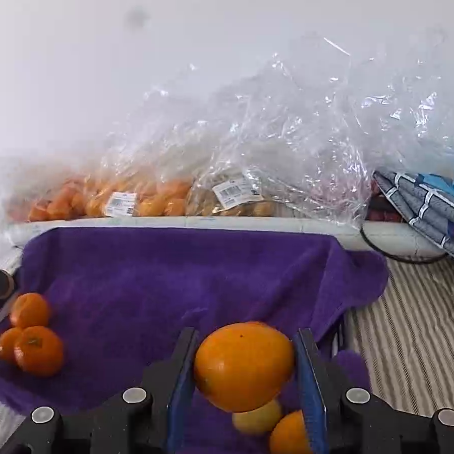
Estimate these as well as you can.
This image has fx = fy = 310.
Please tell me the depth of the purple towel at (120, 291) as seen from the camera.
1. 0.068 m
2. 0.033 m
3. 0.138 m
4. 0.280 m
4
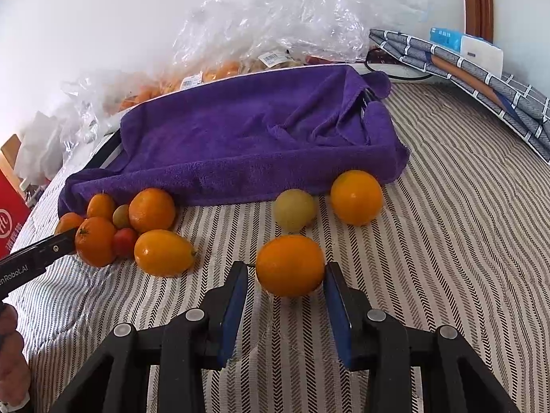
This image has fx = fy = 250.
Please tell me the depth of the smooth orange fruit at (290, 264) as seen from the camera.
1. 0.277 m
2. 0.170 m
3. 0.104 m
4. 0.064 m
3
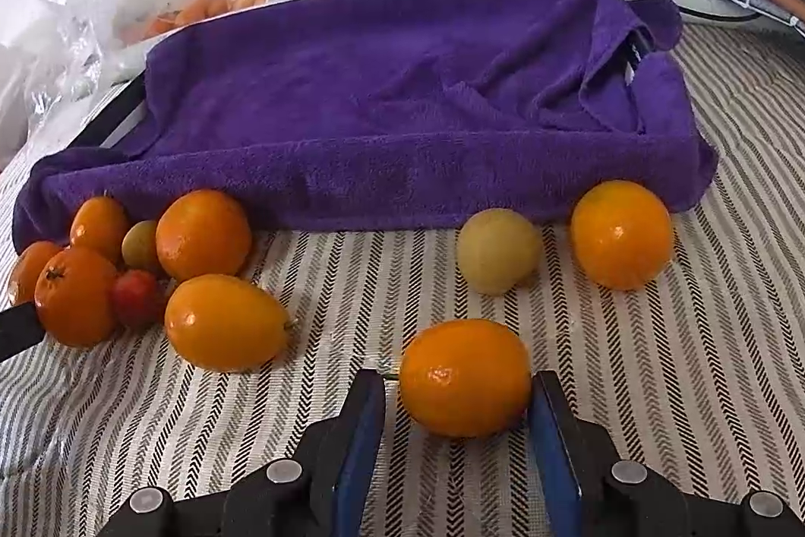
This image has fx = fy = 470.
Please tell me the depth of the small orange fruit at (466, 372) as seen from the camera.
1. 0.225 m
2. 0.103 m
2
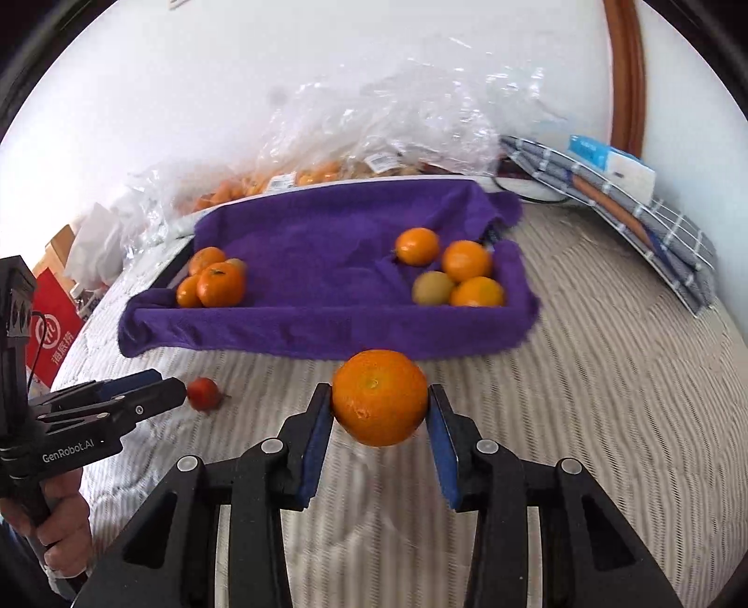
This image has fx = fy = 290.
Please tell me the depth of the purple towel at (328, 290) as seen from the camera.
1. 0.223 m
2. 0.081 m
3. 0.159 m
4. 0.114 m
1
